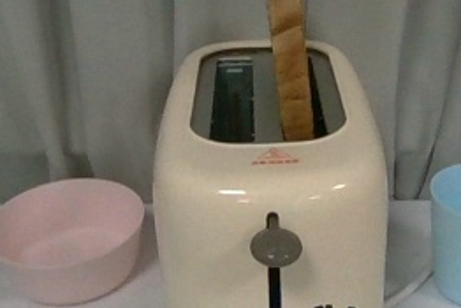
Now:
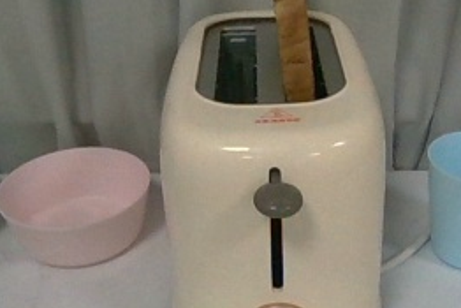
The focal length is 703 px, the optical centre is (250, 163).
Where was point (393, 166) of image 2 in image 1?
[394, 197]
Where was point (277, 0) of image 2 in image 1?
[274, 34]
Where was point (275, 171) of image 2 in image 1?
[273, 216]
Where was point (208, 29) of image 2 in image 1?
[203, 60]
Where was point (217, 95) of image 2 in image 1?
[213, 132]
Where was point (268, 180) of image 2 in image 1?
[265, 226]
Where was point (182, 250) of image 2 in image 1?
[176, 296]
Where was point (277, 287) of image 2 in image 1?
out of view
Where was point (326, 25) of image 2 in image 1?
[325, 56]
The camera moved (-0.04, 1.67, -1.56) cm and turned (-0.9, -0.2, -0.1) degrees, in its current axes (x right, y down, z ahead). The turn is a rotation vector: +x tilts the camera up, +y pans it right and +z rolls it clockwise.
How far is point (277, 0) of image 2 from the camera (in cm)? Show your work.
In image 1: (274, 34)
Lens distortion: small
With the camera's turn undone = (274, 34) rotated by (0.9, 0.2, 0.1) degrees = (277, 23)
Disparity in y = 23 - 0 = 23 px
Pixels from centre = 23 - 163 = -140 px
Depth = (focal length * move down - pixels from centre * move ahead) / disparity = (703 * 1.67 - (-140) * (-1.56)) / 23 = (1174.01 - 218.4) / 23 = 955.61 / 23 = 41.5 cm
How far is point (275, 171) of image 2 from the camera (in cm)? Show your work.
In image 1: (273, 216)
Lens distortion: small
With the camera's turn undone = (273, 216) rotated by (0.9, 0.2, 0.1) degrees = (275, 205)
Disparity in y = 205 - 171 = 34 px
Pixels from centre = 205 - 163 = 42 px
Depth = (focal length * move down - pixels from centre * move ahead) / disparity = (703 * 1.67 - 42 * (-1.56)) / 34 = (1174.01 - (-65.52)) / 34 = 1239.53 / 34 = 36.5 cm
